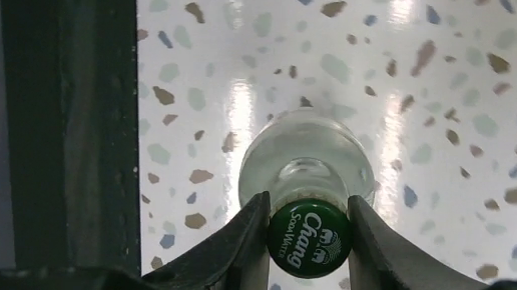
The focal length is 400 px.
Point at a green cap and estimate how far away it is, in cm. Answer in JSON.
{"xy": [309, 230], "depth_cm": 11.7}
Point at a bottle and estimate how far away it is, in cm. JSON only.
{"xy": [307, 159], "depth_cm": 16.5}
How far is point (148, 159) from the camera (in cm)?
33.9
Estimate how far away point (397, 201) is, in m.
0.335
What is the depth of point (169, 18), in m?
0.320
